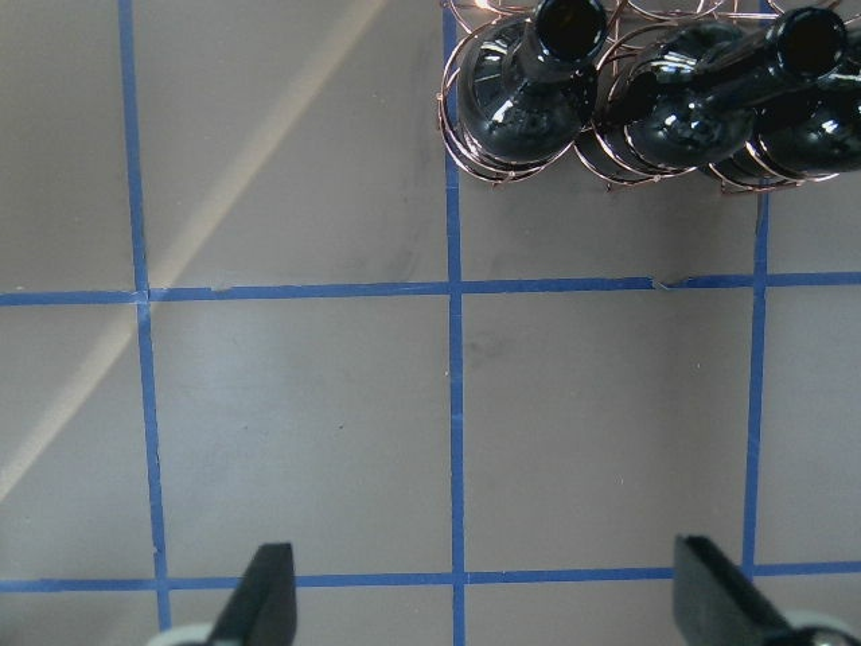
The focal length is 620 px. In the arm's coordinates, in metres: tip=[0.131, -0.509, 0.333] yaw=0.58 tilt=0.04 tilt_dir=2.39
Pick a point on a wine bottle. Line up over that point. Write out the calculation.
Wine bottle: pixel (525, 117)
Going straight down, the gripper lands at: (454, 373)
Error right in the picture ≈ 0.034 m
Error up in the picture ≈ 0.150 m
Picture right, in the arm's axes = (cos(yaw), sin(yaw)) = (cos(0.58), sin(0.58)) = (0.836, 0.548)
Picture up, in the arm's axes = (-sin(yaw), cos(yaw)) = (-0.548, 0.836)
Move = error right × picture right + error up × picture up = 0.034 × (0.836, 0.548) + 0.150 × (-0.548, 0.836) = (-0.054, 0.144) m
Goal = tip + move = (0.131, -0.509) + (-0.054, 0.144) = (0.077, -0.365) m
Length of the move = √((-0.054)² + 0.144²) = 0.154 m
Lined up to begin with (within 0.02 m)? 0.154 ≥ 0.02, so no
